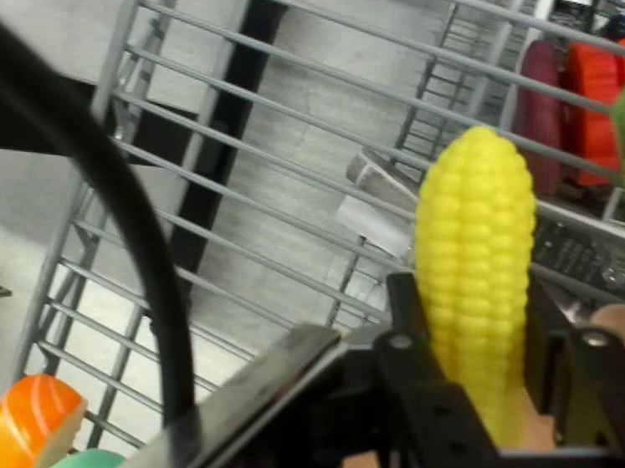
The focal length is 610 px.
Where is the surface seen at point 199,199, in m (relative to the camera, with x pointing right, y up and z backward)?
(-0.178, 0.055, -0.998)

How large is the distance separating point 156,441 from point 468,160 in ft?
0.322

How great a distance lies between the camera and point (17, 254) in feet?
3.884

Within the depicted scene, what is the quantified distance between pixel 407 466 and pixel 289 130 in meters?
0.952

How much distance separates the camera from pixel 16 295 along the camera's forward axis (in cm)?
119.1

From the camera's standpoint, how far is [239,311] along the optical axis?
1055 mm

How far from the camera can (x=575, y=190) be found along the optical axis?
62.7 centimetres

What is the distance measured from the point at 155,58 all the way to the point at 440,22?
74.3cm

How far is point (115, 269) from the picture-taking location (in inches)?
44.95

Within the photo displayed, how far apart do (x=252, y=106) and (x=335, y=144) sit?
155mm

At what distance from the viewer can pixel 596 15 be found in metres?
0.635

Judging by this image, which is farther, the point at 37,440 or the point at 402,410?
the point at 37,440

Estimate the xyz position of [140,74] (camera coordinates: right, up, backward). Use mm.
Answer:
(-76, 71, -284)

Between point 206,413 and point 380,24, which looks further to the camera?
point 380,24

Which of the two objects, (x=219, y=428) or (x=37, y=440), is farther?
(x=37, y=440)

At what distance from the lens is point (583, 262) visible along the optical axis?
66.3 cm

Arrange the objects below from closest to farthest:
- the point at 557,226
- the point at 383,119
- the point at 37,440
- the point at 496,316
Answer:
the point at 496,316, the point at 37,440, the point at 557,226, the point at 383,119

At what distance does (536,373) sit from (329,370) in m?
0.056

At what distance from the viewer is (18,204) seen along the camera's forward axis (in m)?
1.179

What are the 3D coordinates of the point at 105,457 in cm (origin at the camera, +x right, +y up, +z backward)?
(-8.3, -9.1, -25.4)

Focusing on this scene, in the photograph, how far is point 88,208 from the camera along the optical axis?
0.986ft

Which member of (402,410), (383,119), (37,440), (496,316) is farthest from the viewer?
(383,119)
